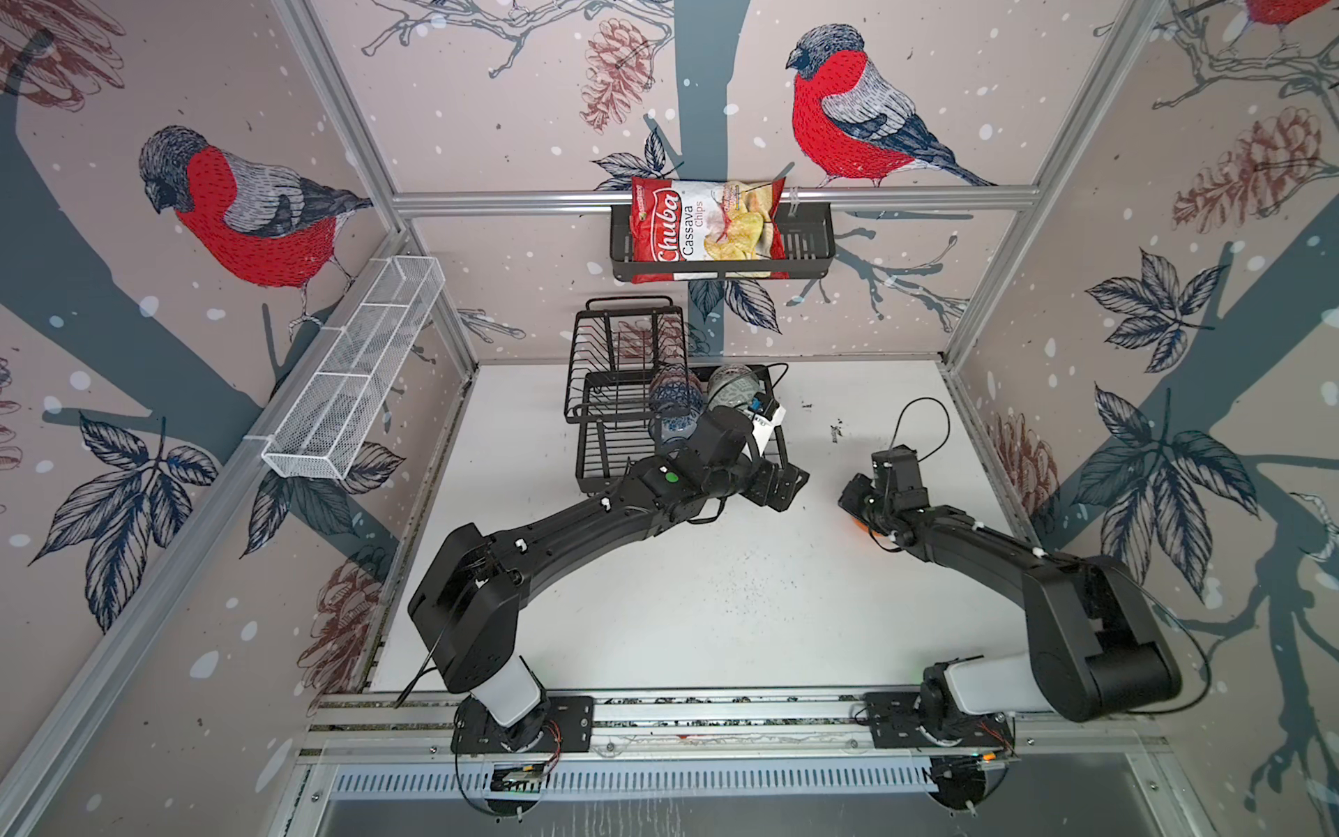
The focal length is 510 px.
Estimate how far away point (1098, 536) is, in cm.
84.5
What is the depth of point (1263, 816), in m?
0.612
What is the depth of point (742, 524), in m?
0.963
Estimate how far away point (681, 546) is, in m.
0.935
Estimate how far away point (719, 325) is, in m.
1.226
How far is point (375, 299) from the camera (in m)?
0.874
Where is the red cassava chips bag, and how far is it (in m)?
(673, 220), 0.907 m
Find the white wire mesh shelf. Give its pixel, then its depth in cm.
(329, 419), 73.0 cm
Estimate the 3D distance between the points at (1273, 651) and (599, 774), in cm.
84.6
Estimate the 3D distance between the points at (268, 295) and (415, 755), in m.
0.685
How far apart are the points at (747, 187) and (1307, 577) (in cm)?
87.1
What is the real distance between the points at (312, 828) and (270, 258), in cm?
77.7
